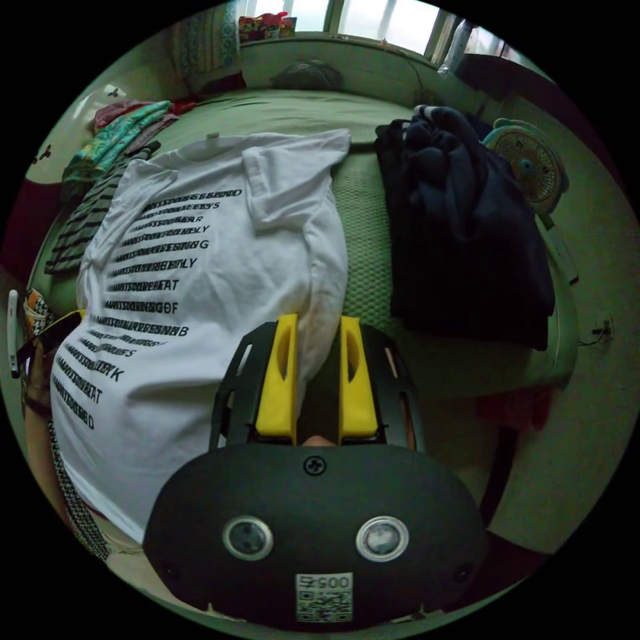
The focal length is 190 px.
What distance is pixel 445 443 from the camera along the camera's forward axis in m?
0.599

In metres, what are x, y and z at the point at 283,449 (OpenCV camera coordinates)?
(-0.012, 0.038, 0.048)

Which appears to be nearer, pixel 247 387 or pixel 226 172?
pixel 247 387

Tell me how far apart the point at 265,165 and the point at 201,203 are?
0.112m

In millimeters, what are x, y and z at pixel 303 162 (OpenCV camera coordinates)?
(-29, -232, 210)

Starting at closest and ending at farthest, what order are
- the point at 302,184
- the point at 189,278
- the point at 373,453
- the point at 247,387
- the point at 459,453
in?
the point at 373,453 → the point at 247,387 → the point at 189,278 → the point at 302,184 → the point at 459,453

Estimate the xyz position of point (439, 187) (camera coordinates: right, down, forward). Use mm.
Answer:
(84, -98, 98)

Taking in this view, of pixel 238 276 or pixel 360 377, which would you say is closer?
pixel 360 377

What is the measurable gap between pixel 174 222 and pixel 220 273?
13.6 centimetres

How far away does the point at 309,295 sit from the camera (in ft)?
0.526

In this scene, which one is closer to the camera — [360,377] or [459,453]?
[360,377]

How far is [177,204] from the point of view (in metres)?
0.199

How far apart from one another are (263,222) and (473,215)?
0.191 m

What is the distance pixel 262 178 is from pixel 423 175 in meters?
0.216

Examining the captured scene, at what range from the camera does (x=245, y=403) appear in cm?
6.7

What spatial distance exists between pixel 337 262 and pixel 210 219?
0.580ft

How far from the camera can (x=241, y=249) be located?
0.177 meters

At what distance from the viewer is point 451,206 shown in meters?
0.082

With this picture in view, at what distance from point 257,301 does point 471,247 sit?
0.167 metres

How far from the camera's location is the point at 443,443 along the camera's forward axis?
0.600m

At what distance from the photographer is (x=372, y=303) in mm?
178

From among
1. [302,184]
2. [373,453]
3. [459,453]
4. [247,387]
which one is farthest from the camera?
[459,453]

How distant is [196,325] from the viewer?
0.160 meters
